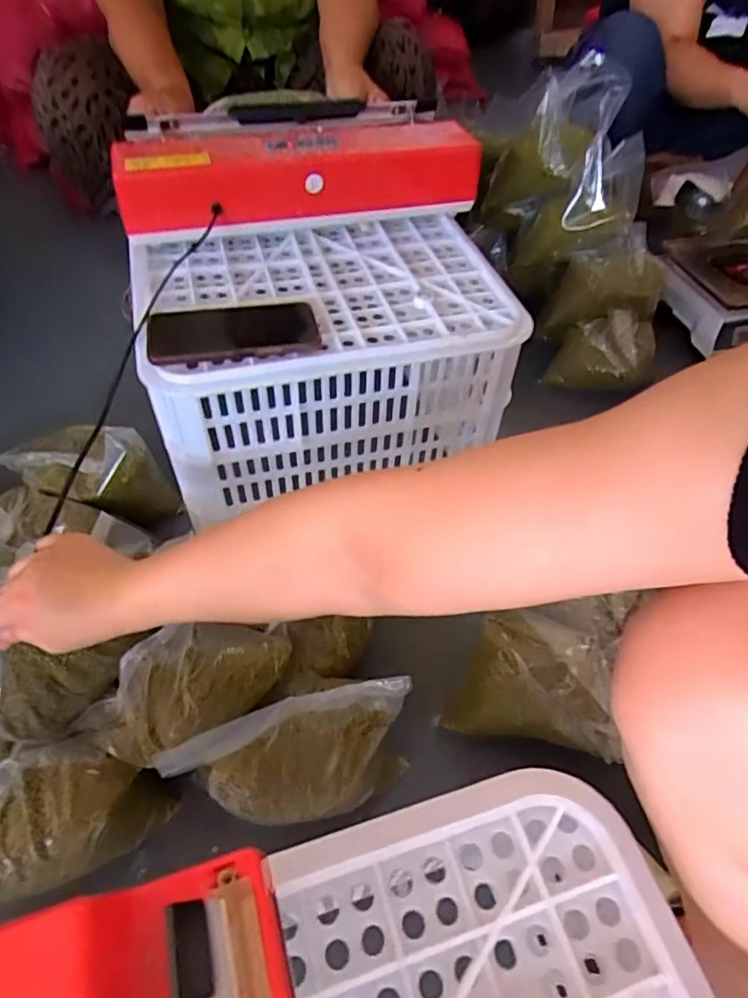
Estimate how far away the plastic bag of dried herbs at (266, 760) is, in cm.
56.8
